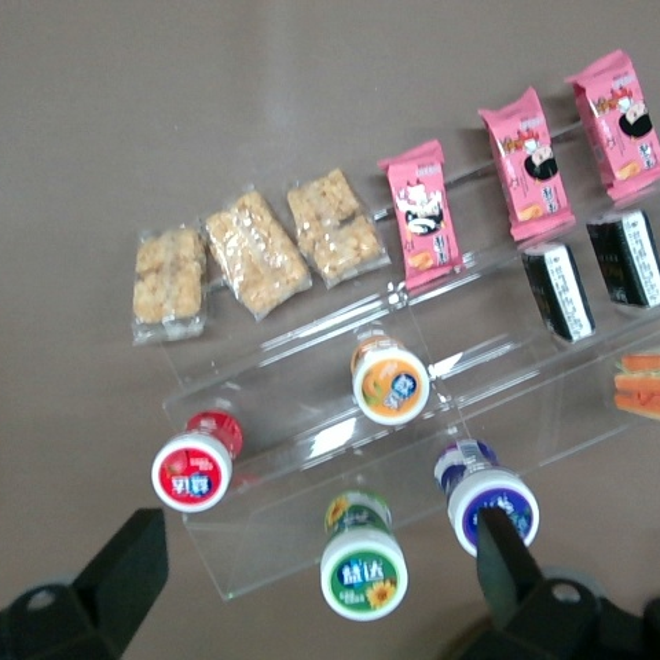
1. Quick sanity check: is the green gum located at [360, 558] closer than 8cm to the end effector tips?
no
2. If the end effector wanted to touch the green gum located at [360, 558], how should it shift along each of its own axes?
right by 1.0cm, down by 11.1cm, forward by 16.2cm
